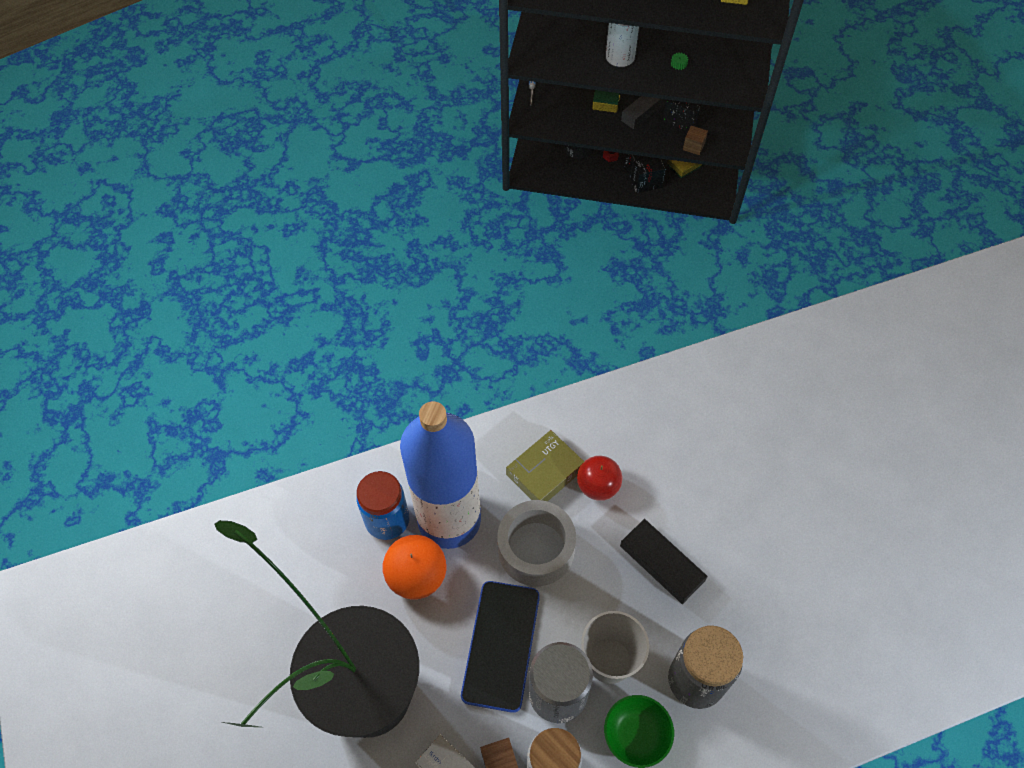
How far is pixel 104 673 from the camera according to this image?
126.6cm

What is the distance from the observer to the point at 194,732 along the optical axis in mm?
1230

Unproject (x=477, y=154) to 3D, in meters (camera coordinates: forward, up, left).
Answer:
(2.628, 0.609, 0.091)

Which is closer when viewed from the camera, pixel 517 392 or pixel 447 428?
pixel 447 428

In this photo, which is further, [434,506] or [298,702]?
[434,506]

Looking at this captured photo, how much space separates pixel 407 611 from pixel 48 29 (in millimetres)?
2336

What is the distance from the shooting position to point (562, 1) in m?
2.074

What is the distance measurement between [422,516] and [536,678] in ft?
0.831

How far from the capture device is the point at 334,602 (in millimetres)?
1310

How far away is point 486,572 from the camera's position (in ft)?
4.361

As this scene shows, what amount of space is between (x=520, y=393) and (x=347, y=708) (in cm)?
122.5

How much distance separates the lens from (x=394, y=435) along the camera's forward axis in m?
2.220

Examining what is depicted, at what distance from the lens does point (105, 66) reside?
279.6cm

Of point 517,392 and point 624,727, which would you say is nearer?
point 624,727

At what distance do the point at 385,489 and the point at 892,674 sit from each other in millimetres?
688

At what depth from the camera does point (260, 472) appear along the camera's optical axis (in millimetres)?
2177

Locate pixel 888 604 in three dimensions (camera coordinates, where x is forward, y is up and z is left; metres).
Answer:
(1.305, -0.290, -0.496)
